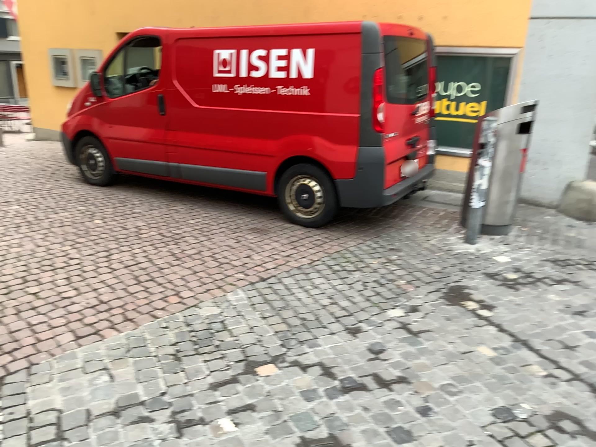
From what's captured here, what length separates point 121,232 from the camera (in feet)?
15.0

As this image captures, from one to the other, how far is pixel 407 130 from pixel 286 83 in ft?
3.96

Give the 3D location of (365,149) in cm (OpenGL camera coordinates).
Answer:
(65, 67, -445)

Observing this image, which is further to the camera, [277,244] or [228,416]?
[277,244]

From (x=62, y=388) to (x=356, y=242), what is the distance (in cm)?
287

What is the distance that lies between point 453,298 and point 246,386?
1.75 m

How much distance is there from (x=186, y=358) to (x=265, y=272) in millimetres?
1286

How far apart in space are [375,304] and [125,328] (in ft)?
5.24

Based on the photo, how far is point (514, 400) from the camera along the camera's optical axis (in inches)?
94.1

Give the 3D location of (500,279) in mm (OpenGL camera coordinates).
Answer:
(1612, -432, -3844)

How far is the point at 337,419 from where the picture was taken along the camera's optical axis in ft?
7.23

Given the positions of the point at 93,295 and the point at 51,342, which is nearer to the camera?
the point at 51,342

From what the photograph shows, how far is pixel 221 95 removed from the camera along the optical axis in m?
4.93

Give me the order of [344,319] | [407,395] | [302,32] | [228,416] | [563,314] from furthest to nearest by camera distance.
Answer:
1. [302,32]
2. [563,314]
3. [344,319]
4. [407,395]
5. [228,416]

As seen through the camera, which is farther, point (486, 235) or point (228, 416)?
point (486, 235)

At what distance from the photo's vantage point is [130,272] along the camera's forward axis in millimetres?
3707

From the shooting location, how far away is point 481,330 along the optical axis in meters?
3.03

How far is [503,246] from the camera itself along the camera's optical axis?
4.50 m

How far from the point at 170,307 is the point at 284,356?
92 cm

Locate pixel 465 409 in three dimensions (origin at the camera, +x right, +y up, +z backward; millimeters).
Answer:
(803, -865, -2301)

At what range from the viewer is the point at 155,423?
2137mm

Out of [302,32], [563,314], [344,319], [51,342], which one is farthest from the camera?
[302,32]

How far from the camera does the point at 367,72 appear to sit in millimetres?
4258
